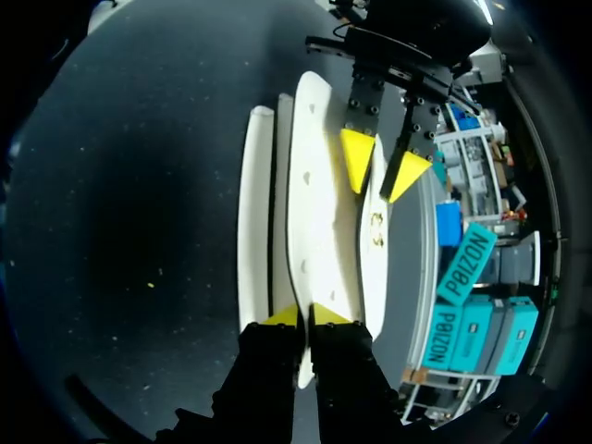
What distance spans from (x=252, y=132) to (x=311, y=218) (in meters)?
0.08

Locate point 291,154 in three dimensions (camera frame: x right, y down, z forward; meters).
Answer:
(-0.007, -0.039, 0.098)

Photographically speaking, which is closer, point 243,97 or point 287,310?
point 287,310

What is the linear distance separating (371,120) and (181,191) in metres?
0.12

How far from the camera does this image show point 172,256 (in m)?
0.09

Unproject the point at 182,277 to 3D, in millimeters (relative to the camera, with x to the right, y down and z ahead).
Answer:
(-72, 28, 97)

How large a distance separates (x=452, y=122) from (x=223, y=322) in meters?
3.40

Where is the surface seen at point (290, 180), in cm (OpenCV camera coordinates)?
(-0.8, -2.5, 9.7)

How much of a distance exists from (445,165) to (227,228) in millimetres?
2872

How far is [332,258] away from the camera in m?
0.12

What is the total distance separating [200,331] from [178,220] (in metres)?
0.07

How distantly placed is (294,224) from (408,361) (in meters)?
1.04

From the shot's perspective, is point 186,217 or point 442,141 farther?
point 442,141

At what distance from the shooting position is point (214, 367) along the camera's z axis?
0.329 feet

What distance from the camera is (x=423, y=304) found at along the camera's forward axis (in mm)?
725

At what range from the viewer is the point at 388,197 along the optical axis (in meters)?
0.12

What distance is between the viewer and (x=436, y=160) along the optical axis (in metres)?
1.76

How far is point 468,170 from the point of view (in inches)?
70.97

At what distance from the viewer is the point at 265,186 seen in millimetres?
137

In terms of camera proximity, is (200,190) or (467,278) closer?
(200,190)

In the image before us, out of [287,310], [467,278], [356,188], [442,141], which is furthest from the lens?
[442,141]

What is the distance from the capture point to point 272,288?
0.13 m

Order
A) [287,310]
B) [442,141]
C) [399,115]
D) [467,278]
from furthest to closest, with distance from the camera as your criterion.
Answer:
[442,141] → [467,278] → [399,115] → [287,310]
